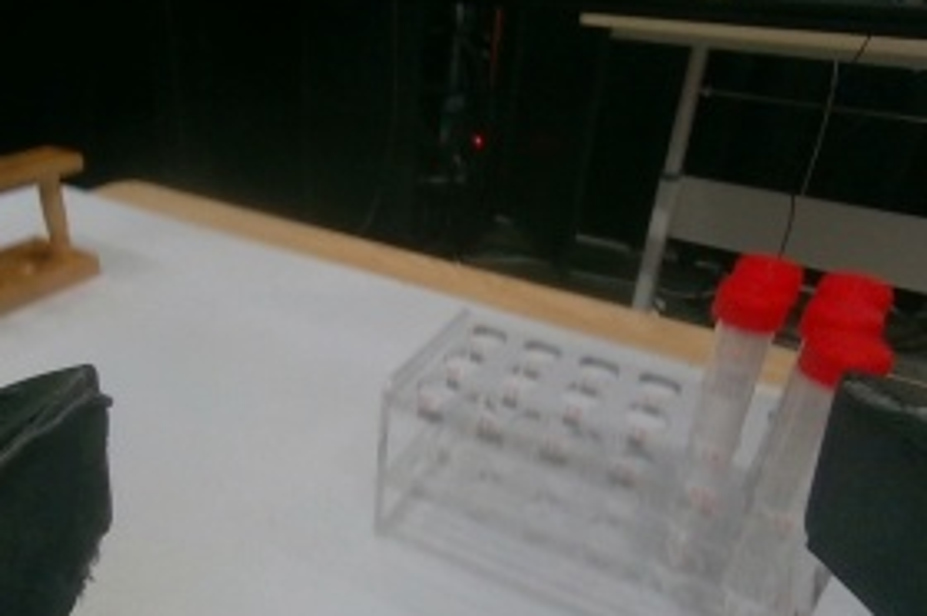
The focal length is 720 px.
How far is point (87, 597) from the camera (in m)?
0.270
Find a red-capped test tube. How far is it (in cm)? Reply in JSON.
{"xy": [756, 296], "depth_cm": 22.1}
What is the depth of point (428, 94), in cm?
202.2
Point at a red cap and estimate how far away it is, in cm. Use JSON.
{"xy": [839, 349], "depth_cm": 19.5}
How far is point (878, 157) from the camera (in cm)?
170.6
